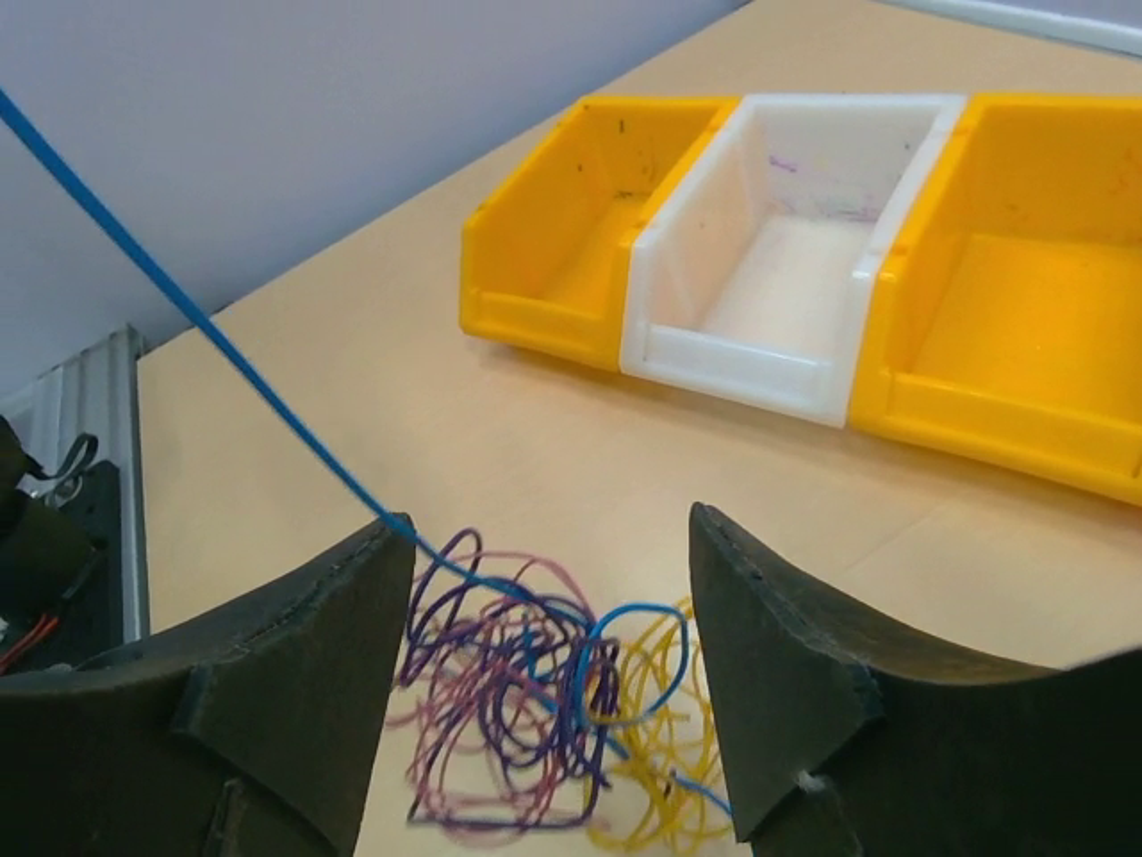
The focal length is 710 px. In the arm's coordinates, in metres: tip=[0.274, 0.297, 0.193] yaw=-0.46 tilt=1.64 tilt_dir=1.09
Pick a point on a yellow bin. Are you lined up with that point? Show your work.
Yellow bin: pixel (589, 197)
Going straight down, the gripper lands at: (687, 779)
Error right in the image ~ -0.017 m
Error up in the image ~ 0.372 m
Image right, in the arm's axes = (cos(yaw), sin(yaw)) = (cos(-0.46), sin(-0.46)) = (0.896, -0.444)
Image up, in the arm's axes = (-sin(yaw), cos(yaw)) = (0.444, 0.896)
Move = error right * image right + error up * image up = -0.017 * (0.896, -0.444) + 0.372 * (0.444, 0.896) = (0.150, 0.341) m
Target = tip + move = (0.274, 0.297) + (0.150, 0.341) = (0.424, 0.638) m
Length of the move = sqrt(0.150**2 + 0.341**2) = 0.373 m
Lined up (within 0.02 m)? 0.373 >= 0.02, so no
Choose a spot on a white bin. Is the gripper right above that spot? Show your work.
White bin: pixel (803, 232)
Going straight down, the gripper lands at: (687, 779)
Error right in the image ~ 0.112 m
Error up in the image ~ 0.302 m
Image right, in the arm's axes = (cos(yaw), sin(yaw)) = (cos(-0.46), sin(-0.46)) = (0.896, -0.444)
Image up, in the arm's axes = (-sin(yaw), cos(yaw)) = (0.444, 0.896)
Move = error right * image right + error up * image up = 0.112 * (0.896, -0.444) + 0.302 * (0.444, 0.896) = (0.234, 0.221) m
Target = tip + move = (0.274, 0.297) + (0.234, 0.221) = (0.508, 0.518) m
Length of the move = sqrt(0.234**2 + 0.221**2) = 0.322 m
Lined up (within 0.02 m)? 0.322 >= 0.02, so no
